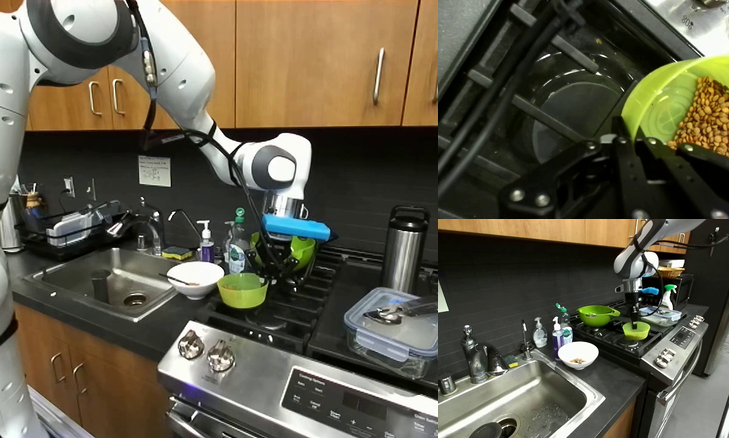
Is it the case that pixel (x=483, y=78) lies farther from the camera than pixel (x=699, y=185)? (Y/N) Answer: Y.
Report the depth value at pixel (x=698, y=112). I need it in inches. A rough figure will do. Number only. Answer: 8
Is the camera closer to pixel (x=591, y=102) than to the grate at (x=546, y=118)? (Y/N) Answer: N.
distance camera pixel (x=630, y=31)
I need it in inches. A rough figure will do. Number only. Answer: 8
